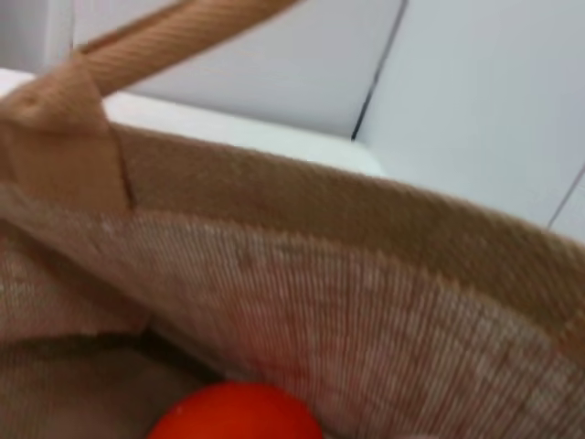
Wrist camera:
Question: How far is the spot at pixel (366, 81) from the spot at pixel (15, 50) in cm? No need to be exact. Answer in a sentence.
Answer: In the real scene, the spot at pixel (366, 81) and the spot at pixel (15, 50) are separated by 47cm, point to point.

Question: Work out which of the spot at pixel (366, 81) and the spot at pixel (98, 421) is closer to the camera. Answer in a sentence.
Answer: Of the spot at pixel (98, 421) and the spot at pixel (366, 81), the one nearer the lens is the spot at pixel (98, 421).

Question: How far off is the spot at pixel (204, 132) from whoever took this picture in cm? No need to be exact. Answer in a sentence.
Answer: The spot at pixel (204, 132) appears at a camera distance of 67cm.

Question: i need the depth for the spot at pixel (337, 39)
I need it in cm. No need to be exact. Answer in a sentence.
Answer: The spot at pixel (337, 39) is at a depth of 75cm.

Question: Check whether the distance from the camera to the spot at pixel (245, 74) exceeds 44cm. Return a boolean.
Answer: True

